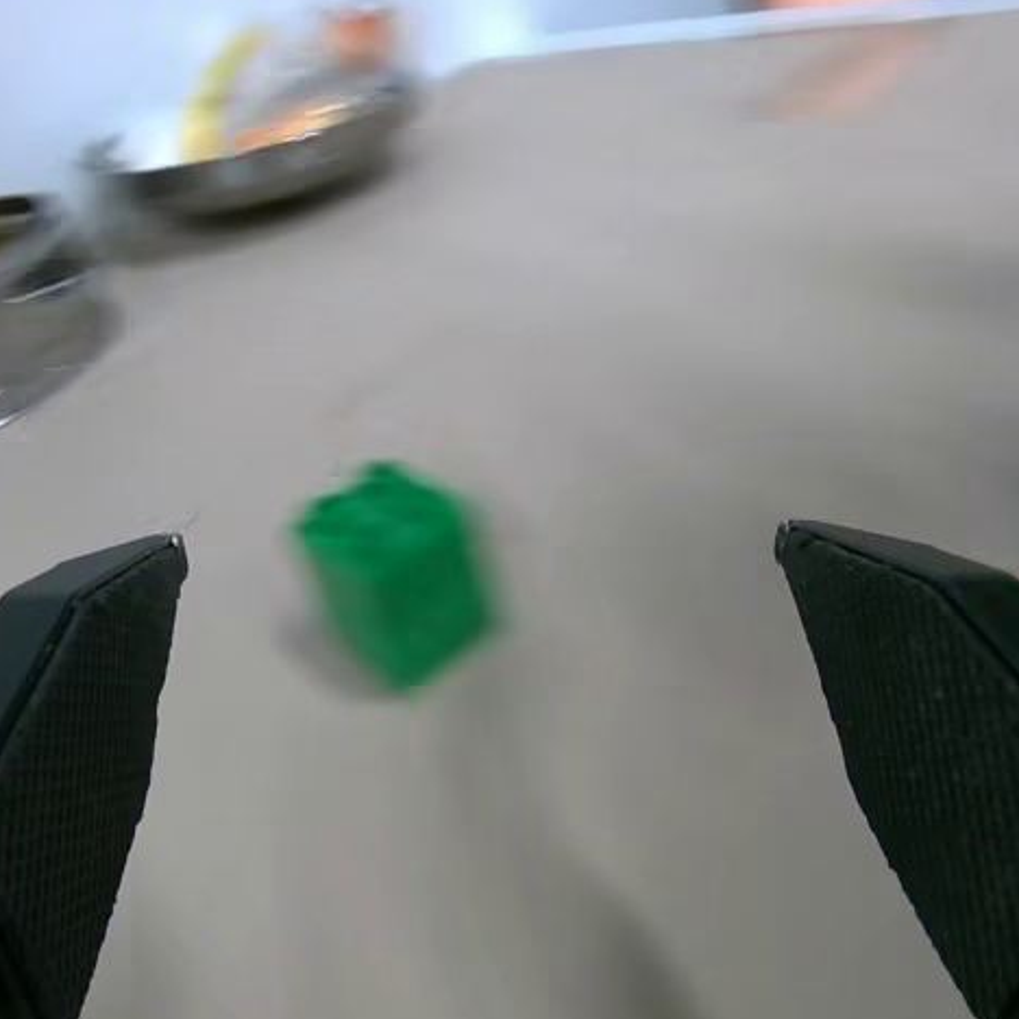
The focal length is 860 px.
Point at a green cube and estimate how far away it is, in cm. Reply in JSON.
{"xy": [399, 573], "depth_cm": 17.8}
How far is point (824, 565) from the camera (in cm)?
9.3
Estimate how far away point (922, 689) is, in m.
0.075
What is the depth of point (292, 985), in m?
0.142
